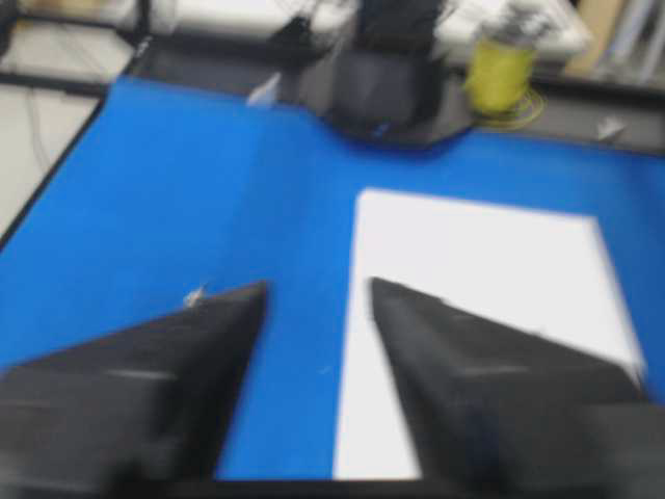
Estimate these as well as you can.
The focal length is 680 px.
**How far away from the viewer does pixel (x=560, y=376) sit?**
8.3cm

**Work out which of pixel (x=399, y=443) and pixel (x=122, y=85) is closer to the camera.**
Pixel (x=399, y=443)

**Tell me how far into the scene pixel (x=434, y=27) sits, measured from the camera.**
66.2cm

